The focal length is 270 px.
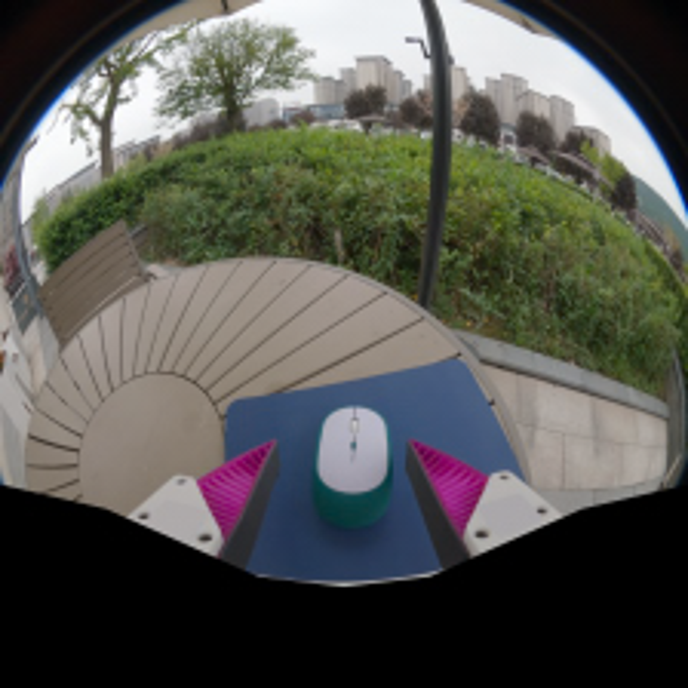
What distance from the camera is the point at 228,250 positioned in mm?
1918

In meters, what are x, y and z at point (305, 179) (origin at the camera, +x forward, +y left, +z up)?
(1.479, 0.248, 1.044)

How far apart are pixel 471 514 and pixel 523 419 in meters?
1.284

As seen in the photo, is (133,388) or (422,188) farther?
(422,188)

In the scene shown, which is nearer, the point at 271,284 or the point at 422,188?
the point at 271,284

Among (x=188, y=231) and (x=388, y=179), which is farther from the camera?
(x=188, y=231)

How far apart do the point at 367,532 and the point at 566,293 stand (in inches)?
70.72

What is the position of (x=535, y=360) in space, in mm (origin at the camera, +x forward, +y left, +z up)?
(1240, -1089, -102)

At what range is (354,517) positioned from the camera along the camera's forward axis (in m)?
0.154

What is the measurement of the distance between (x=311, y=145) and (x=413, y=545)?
9.002 feet

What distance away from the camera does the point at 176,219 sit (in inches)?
70.31

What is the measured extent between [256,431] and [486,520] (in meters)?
0.205

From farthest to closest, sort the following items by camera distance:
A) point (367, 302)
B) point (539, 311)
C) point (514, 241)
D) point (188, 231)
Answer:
point (188, 231) → point (539, 311) → point (514, 241) → point (367, 302)

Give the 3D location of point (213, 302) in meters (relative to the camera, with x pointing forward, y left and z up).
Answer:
(0.372, 0.199, 0.062)

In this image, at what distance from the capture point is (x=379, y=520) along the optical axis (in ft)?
0.559

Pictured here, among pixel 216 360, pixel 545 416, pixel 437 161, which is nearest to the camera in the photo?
pixel 216 360

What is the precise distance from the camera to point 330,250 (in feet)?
5.194

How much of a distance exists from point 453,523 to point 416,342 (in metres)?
0.247

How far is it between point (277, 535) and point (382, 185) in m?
1.465

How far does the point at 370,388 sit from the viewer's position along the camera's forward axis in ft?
0.845

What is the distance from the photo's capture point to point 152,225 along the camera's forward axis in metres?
1.914

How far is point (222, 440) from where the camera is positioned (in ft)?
0.728

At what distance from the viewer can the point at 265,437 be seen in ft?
0.726
